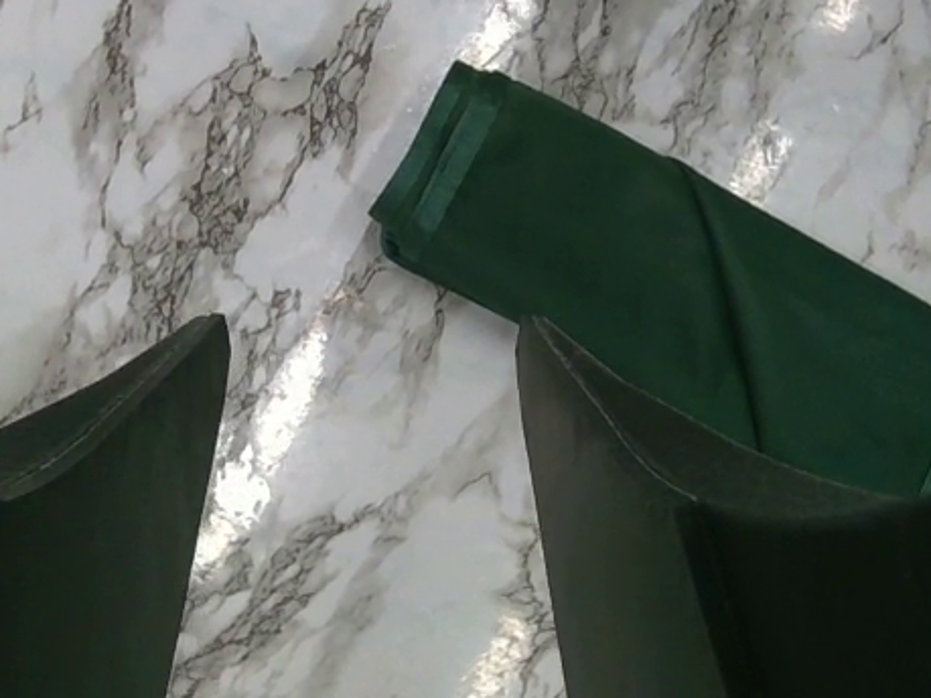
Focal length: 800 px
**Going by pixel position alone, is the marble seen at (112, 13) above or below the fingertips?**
Above.

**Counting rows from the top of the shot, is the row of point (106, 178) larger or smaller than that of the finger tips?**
Smaller.

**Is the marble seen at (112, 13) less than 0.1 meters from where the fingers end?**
No.

